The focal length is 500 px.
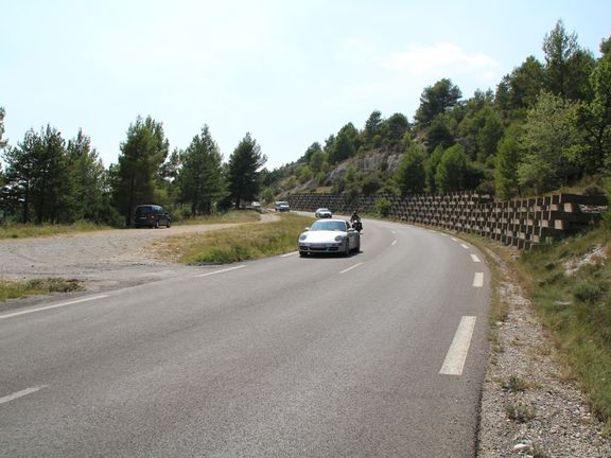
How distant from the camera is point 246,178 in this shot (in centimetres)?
7613

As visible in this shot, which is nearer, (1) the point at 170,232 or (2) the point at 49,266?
(2) the point at 49,266

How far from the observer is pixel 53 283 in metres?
10.8

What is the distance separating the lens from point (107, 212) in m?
59.6

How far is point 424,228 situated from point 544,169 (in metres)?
12.4

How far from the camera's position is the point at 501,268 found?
51.9 ft

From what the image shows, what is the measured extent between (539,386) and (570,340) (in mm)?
2004

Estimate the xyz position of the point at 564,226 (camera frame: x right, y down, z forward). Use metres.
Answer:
(7.43, -0.08, 14.38)

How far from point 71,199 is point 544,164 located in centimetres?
3986

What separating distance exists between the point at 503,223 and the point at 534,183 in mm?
18944

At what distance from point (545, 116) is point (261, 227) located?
24.4m

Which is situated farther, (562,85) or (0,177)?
(562,85)

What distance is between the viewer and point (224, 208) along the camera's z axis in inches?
2953

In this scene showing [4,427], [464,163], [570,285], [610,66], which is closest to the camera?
[4,427]

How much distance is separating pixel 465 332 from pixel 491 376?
1937 millimetres

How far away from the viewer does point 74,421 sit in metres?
3.75

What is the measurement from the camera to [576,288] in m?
8.79

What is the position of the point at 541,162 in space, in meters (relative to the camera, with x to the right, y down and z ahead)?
(17.85, -5.02, 37.90)

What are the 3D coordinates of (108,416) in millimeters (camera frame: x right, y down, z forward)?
(-1549, 1473, 3866)

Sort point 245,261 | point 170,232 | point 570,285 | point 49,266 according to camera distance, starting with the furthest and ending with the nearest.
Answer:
point 170,232, point 245,261, point 49,266, point 570,285

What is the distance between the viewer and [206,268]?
1530 cm

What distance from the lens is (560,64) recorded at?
51.5 meters

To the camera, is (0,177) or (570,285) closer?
(570,285)
